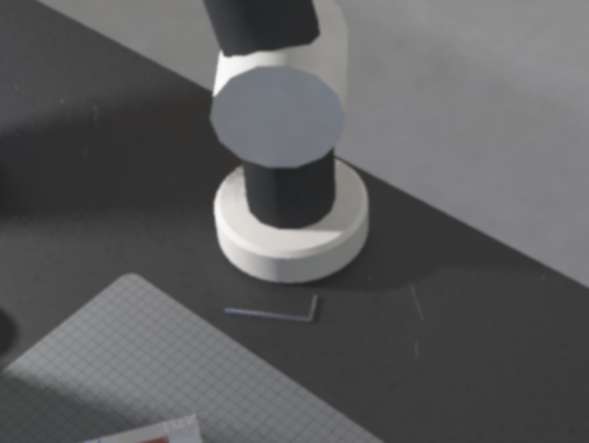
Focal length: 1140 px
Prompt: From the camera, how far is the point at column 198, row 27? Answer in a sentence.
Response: The point at column 198, row 27 has a depth from the camera of 250.7 centimetres.

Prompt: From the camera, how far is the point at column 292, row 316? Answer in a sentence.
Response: The point at column 292, row 316 has a depth from the camera of 83.7 centimetres.

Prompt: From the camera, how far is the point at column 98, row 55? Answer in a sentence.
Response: The point at column 98, row 55 has a depth from the camera of 107.6 centimetres.

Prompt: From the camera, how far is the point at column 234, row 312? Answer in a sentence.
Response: The point at column 234, row 312 has a depth from the camera of 84.4 centimetres.

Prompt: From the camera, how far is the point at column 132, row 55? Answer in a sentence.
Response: The point at column 132, row 55 has a depth from the camera of 107.4 centimetres.

